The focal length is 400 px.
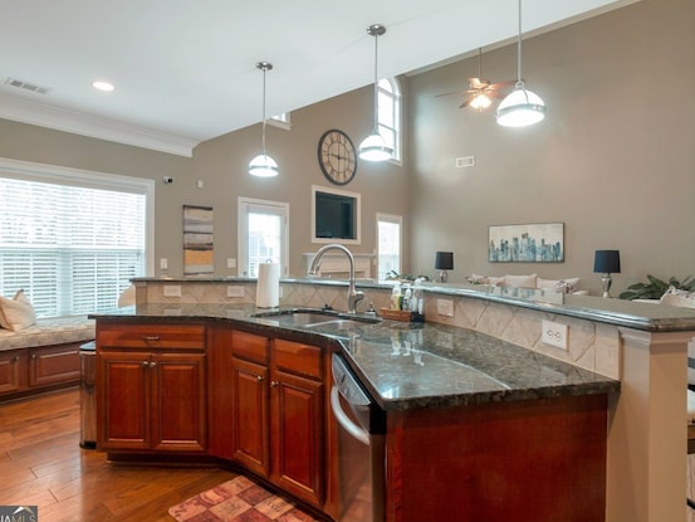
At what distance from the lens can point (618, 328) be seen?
1069mm

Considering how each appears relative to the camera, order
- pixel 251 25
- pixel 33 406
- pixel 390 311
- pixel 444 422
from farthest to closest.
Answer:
pixel 33 406
pixel 251 25
pixel 390 311
pixel 444 422

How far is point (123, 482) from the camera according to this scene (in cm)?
220

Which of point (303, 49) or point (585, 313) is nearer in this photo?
point (585, 313)

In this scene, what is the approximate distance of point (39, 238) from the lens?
13.2 feet

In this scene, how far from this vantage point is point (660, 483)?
3.29 feet

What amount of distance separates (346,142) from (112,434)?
228 inches

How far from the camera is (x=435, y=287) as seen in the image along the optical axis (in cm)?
207

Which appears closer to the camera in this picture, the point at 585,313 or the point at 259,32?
the point at 585,313

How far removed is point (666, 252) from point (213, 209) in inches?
245

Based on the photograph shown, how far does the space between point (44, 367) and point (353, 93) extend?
19.4 feet

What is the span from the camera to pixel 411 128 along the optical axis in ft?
27.2

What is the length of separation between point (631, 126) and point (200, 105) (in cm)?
590

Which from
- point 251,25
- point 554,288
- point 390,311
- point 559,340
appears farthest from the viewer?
point 554,288

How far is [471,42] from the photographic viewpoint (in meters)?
2.85

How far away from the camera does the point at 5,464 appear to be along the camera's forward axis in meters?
2.40

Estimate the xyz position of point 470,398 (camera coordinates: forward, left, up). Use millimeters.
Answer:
(982, -308, -342)

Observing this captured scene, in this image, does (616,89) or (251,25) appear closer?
(251,25)

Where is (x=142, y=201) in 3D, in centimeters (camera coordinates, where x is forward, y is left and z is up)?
(468, 235, 68)

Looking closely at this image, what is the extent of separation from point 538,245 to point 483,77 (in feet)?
10.8

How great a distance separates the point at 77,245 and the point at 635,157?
7287 millimetres

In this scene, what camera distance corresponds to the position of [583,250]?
20.1 ft

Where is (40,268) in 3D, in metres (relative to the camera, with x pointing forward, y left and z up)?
(4.05, 3.03, -0.07)
